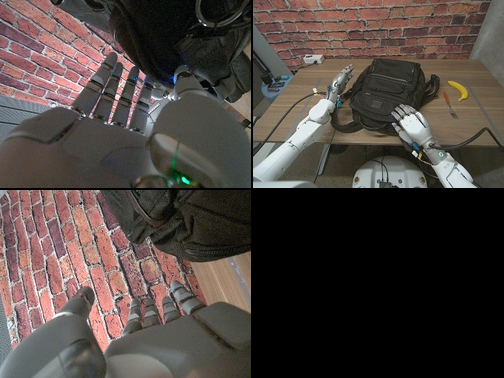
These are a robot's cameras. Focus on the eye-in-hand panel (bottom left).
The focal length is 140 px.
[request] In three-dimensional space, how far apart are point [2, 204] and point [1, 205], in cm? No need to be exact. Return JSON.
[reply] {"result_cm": 1}
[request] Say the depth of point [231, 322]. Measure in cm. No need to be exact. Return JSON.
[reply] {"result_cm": 6}
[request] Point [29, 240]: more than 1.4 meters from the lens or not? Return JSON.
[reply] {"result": false}
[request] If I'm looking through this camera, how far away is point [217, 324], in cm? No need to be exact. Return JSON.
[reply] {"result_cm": 6}
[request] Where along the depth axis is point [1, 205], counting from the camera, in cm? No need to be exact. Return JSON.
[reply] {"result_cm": 87}
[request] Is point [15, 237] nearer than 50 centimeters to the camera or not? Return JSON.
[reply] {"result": false}
